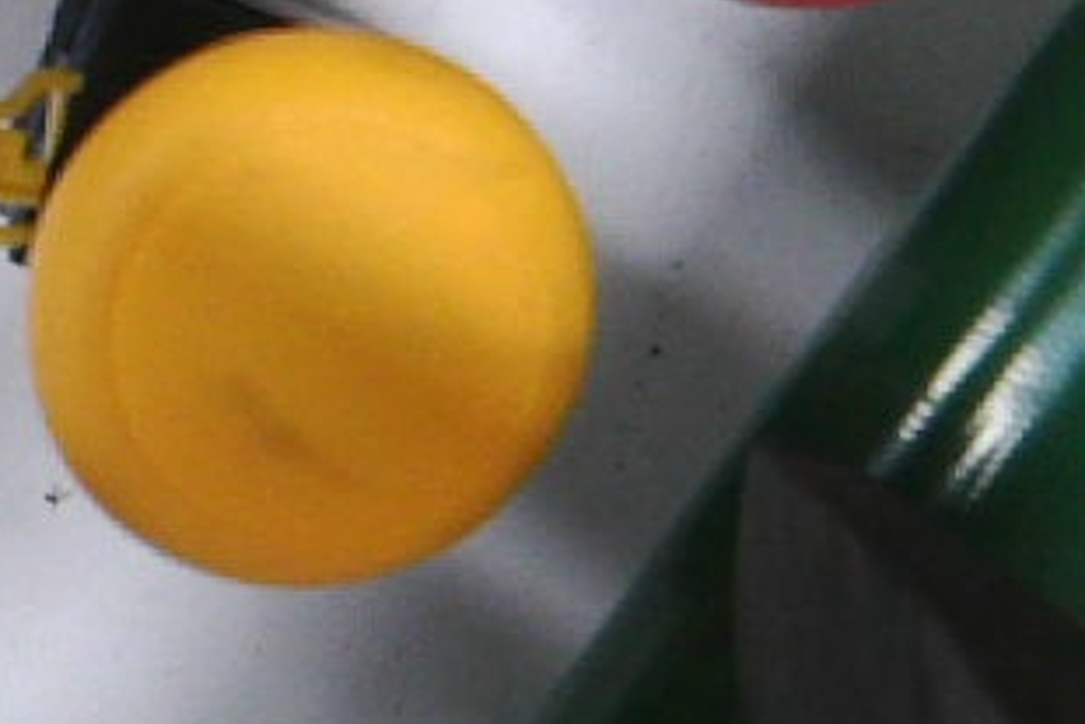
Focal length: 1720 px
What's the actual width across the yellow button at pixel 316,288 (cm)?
4
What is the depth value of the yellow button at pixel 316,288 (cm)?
11
